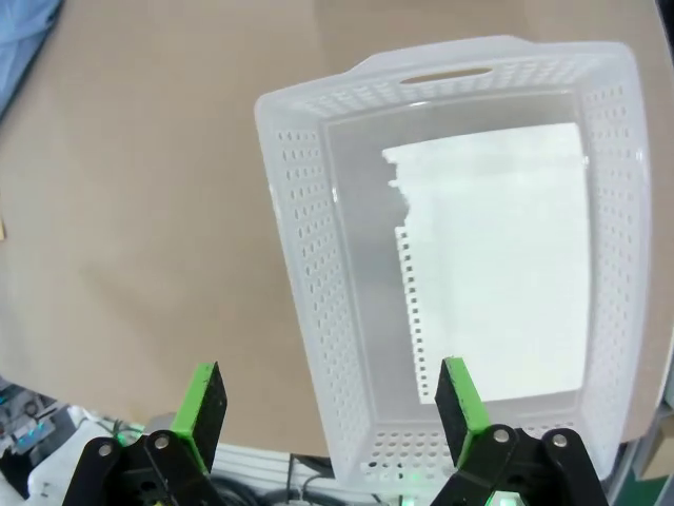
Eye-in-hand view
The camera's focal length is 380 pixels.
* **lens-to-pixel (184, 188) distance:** 12.5 inches
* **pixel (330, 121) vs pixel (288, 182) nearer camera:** pixel (288, 182)
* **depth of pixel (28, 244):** 16.9 inches
